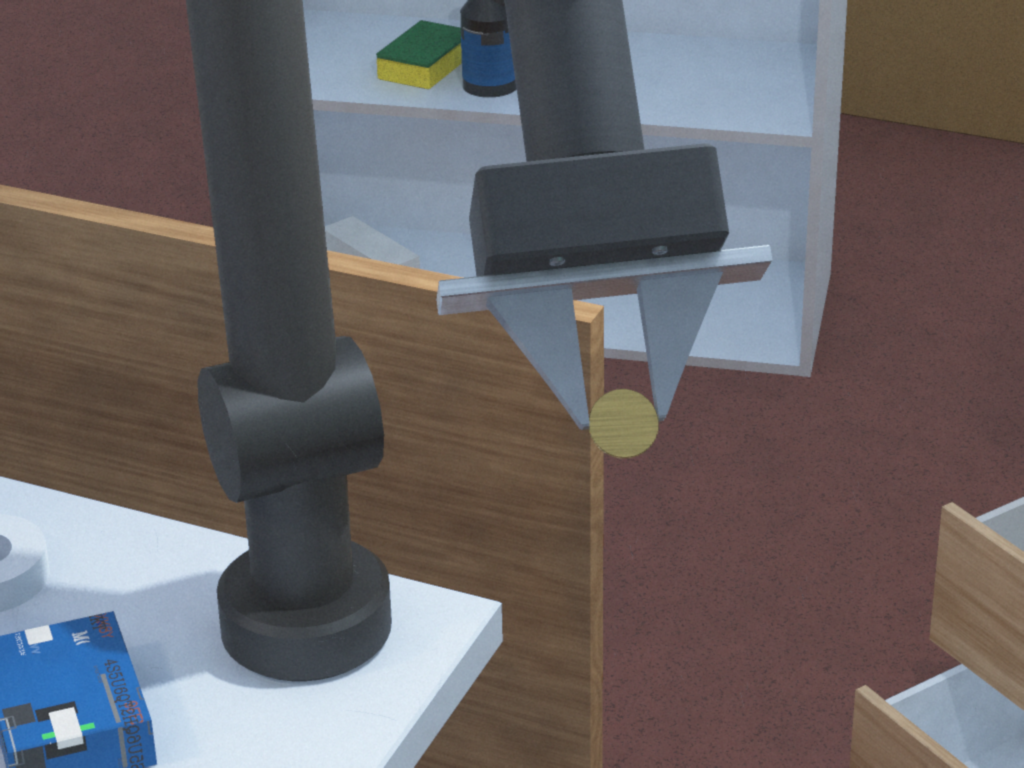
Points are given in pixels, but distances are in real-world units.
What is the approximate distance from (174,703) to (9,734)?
0.096 meters

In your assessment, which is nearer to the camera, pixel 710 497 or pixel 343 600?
pixel 343 600

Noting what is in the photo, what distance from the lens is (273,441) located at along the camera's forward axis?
3.815 feet

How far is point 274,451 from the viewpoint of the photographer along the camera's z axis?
116.5 centimetres

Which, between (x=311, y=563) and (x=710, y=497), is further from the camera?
(x=710, y=497)

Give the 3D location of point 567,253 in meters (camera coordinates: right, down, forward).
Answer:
(0.018, -0.042, 0.770)

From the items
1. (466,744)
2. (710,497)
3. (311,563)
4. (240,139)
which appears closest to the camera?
(240,139)

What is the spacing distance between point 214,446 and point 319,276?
11.3 cm

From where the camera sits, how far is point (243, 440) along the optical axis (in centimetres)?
115.7

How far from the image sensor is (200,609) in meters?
1.290

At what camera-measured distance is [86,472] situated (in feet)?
5.005

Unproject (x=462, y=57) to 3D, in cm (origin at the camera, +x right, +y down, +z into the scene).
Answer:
(-5.9, -38.9, 284.6)

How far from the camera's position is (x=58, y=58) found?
3753 millimetres

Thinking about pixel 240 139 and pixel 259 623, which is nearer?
pixel 240 139

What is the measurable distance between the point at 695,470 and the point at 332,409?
1.600m

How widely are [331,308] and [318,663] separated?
189 millimetres

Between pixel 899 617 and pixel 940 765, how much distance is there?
44.2 cm

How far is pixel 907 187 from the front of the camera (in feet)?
10.927

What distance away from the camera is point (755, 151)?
305.7 centimetres

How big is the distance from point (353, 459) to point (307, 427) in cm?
3.3

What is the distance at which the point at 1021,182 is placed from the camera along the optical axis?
3337mm

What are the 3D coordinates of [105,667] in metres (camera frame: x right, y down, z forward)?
(-0.204, 0.142, 1.201)

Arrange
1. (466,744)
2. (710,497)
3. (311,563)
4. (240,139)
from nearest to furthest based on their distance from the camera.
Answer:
(240,139)
(311,563)
(466,744)
(710,497)
